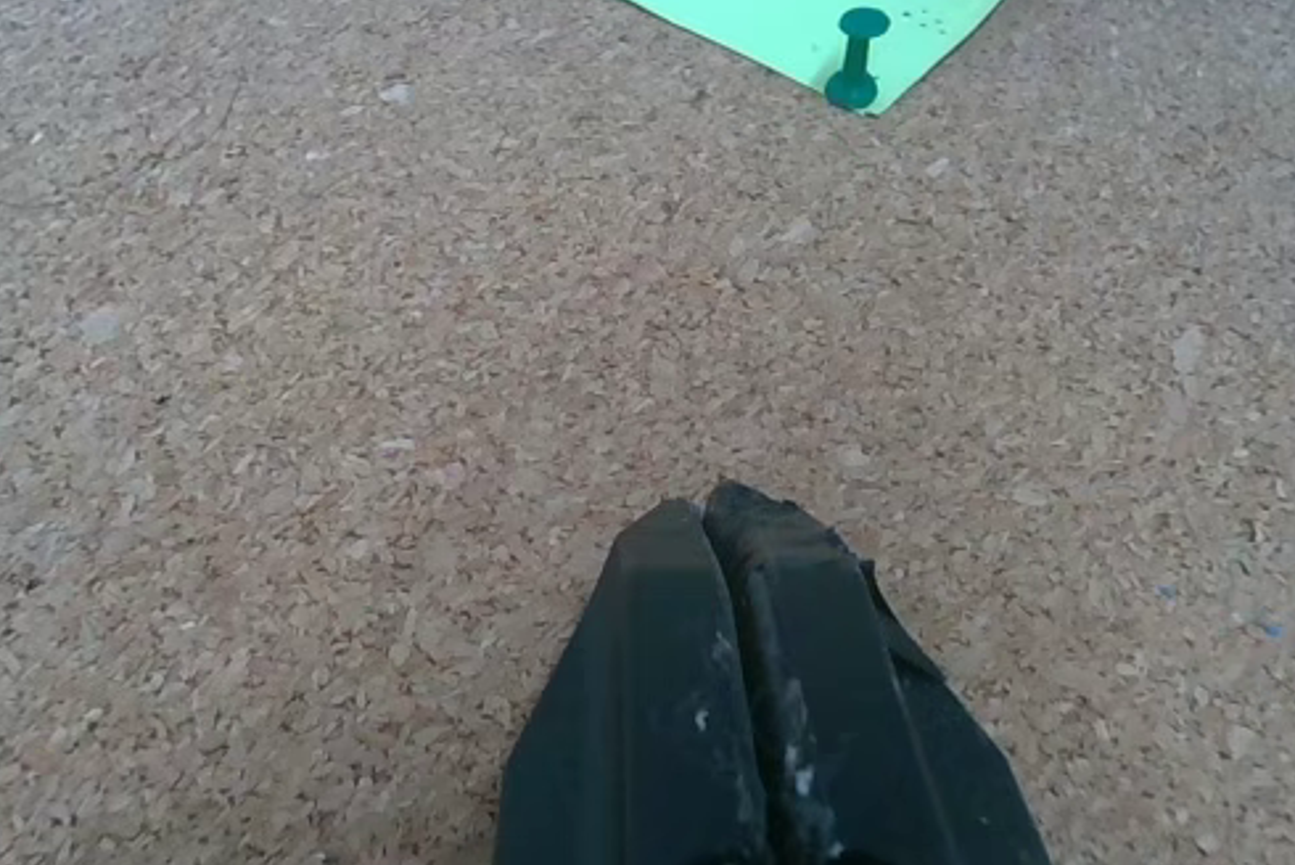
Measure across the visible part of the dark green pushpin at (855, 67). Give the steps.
Physical span ≈ 1.5 cm
Edge pixels: (848, 106), (866, 10)
Span in the image = sqrt((866 - 848)^2 + (106 - 10)^2) = 98 px
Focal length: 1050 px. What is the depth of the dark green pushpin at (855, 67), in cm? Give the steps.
Depth = focal length * physical span / span in the image = 1050 * 1.5 / 98 = 16.1 cm
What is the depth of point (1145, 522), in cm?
11.1
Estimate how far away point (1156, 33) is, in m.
0.169
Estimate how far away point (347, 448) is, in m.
0.112
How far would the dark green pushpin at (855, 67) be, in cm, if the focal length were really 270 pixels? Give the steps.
Depth = focal length * physical span / span in the image = 270 * 1.5 / 98 = 4.1 cm
